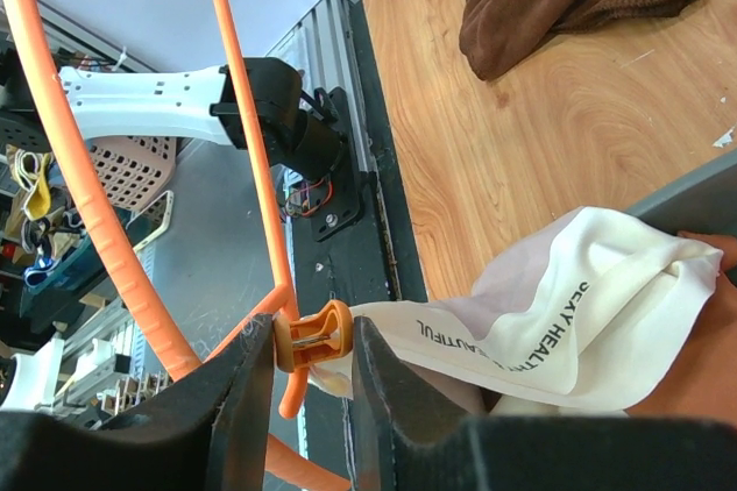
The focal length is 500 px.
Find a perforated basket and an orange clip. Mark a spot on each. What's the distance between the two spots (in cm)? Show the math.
Perforated basket: at (132, 159), depth ≈ 85.9 cm
Orange clip: at (313, 340), depth ≈ 14.7 cm
Difference in the image plane ≈ 39.7 cm
Depth difference = 85.9 - 14.7 = 71.2 cm
Straight-line distance = sqrt(difference in the image plane^2 + depth difference^2) = sqrt(39.7^2 + 71.2^2) = 81.5 cm
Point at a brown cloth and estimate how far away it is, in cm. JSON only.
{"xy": [512, 14], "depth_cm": 41.4}
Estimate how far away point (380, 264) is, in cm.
47.5
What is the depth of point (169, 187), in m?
0.921
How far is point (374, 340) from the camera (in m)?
0.121
